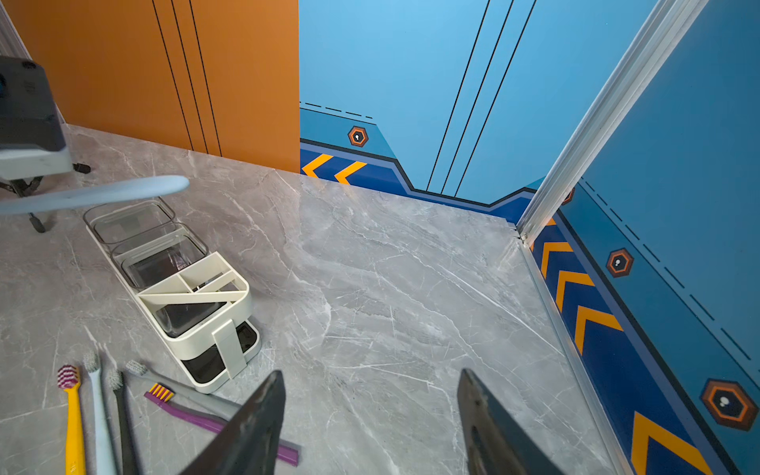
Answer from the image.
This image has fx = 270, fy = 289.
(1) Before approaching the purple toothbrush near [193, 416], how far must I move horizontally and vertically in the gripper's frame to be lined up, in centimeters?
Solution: Go 18.9 centimeters left and 19.9 centimeters down.
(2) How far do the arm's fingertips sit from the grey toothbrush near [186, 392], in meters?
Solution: 0.313 meters from the fingertips.
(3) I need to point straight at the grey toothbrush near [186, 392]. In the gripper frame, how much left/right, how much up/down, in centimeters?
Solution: Go 20.9 centimeters left and 19.5 centimeters down.
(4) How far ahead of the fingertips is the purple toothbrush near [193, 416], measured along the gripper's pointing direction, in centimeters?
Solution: 10.6 centimeters forward.
